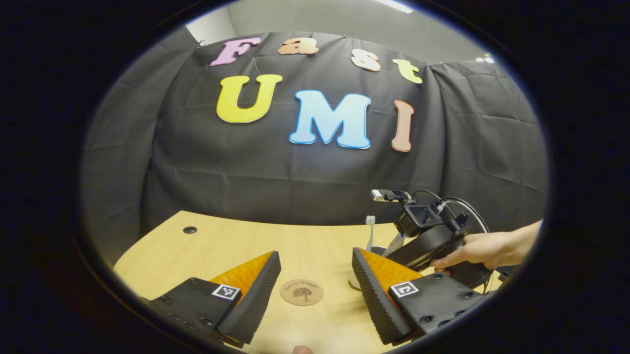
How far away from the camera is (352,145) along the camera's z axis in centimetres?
75.6

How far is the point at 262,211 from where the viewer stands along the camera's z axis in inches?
28.72

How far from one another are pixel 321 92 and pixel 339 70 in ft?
0.787

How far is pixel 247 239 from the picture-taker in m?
0.497

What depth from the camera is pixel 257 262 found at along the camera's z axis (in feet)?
0.363

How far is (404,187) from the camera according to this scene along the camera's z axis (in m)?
0.829

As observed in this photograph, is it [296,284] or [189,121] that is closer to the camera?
[296,284]

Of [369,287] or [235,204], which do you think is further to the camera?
[235,204]

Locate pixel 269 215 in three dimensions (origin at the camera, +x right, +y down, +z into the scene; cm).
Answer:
(-22.0, 19.5, 73.8)

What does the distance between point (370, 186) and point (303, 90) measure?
67.3 centimetres

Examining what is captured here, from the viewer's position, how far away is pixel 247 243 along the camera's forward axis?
47.1cm

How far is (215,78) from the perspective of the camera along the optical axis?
0.591 m

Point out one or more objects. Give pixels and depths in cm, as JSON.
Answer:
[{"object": "coaster", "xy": [301, 292], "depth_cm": 28.1}]

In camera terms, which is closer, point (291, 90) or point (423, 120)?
point (291, 90)

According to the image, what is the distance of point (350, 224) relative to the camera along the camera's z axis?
812 millimetres

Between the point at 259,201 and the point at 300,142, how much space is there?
0.376 meters

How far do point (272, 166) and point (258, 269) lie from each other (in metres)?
0.652

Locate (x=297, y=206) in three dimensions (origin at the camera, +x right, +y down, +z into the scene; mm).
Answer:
(-83, 144, 754)
